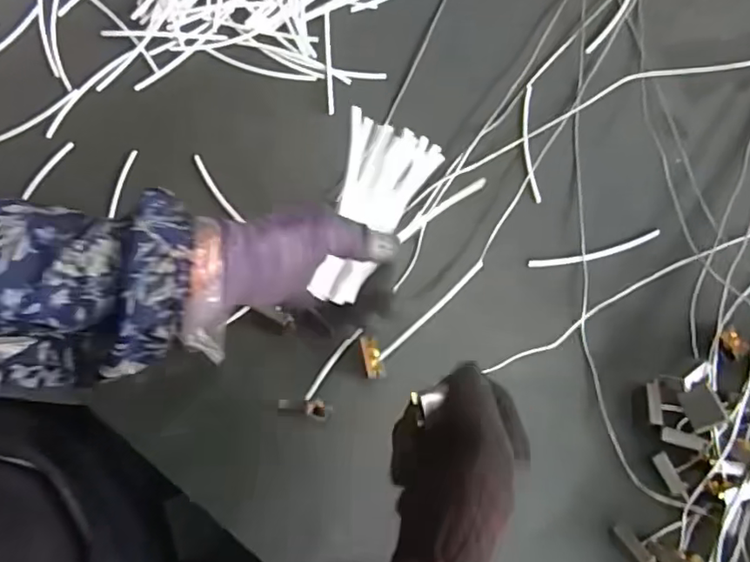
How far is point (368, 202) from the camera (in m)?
0.404
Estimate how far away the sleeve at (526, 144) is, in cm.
57.7
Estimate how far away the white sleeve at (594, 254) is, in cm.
54.1
